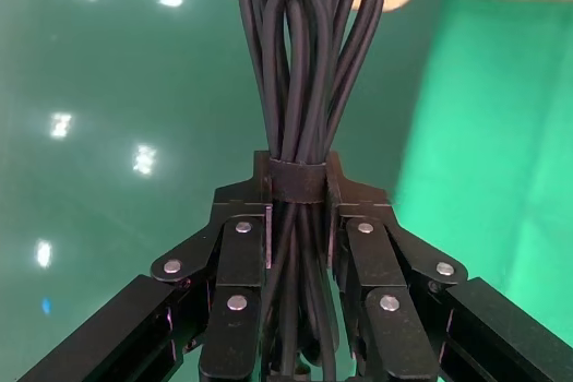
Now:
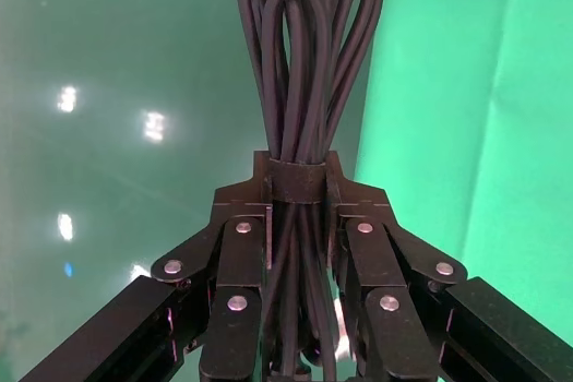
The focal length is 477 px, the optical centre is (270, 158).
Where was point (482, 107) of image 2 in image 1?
[516, 213]
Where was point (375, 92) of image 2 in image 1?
[407, 184]
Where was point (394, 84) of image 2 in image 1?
[427, 179]
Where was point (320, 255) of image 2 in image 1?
on the gripper
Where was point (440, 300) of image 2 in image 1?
on the gripper
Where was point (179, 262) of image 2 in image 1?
on the gripper
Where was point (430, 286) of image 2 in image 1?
on the gripper
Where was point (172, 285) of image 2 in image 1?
on the gripper
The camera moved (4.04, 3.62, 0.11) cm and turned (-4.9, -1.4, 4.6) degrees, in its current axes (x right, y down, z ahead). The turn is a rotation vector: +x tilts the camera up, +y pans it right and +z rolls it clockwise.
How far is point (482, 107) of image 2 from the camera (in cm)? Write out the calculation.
In image 1: (516, 213)
Lens distortion: small
Corrected for the turn = (516, 213) rotated by (4.9, 1.4, -4.6) degrees = (532, 152)
Disparity in x = 532 − 482 = 50 px
Pixels from centre = 532 − 270 = 262 px
Depth = (focal length × move right − pixels from centre × move ahead) / disparity = (477 × 4.04 − 262 × 0.11) / 50 = (1927.08 − 28.82) / 50 = 1898.26 / 50 = 38.0 cm
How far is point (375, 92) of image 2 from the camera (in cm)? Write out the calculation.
In image 1: (407, 184)
Lens distortion: small
Corrected for the turn = (407, 184) rotated by (4.9, 1.4, -4.6) degrees = (420, 132)
Disparity in x = 420 − 375 = 45 px
Pixels from centre = 420 − 270 = 150 px
Depth = (focal length × move right − pixels from centre × move ahead) / disparity = (477 × 4.04 − 150 × 0.11) / 45 = (1927.08 − 16.5) / 45 = 1910.58 / 45 = 42.5 cm
